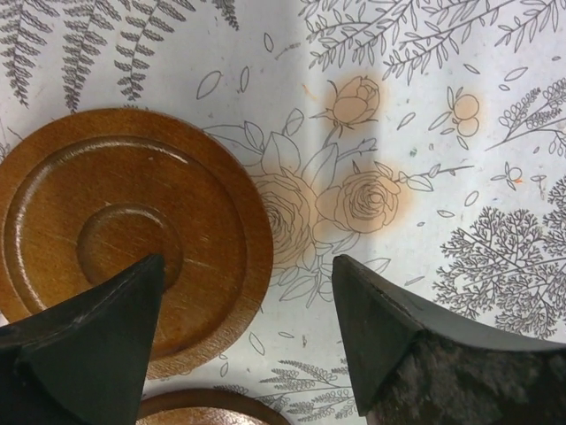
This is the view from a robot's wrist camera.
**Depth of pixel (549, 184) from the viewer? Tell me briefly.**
Close to 17.0 centimetres.

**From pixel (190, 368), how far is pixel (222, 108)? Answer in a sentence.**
My estimate is 10.7 centimetres.

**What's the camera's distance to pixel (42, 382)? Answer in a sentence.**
That's 6.0 centimetres.

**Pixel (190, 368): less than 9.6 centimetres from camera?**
no

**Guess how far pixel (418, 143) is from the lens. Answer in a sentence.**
It's roughly 15.7 centimetres from the lens.

